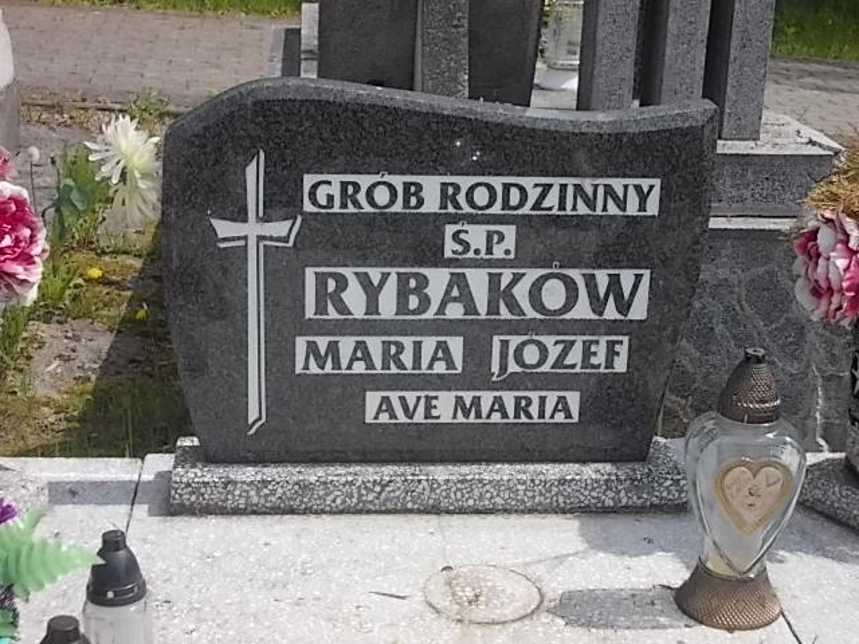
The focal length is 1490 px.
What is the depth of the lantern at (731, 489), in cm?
173.9
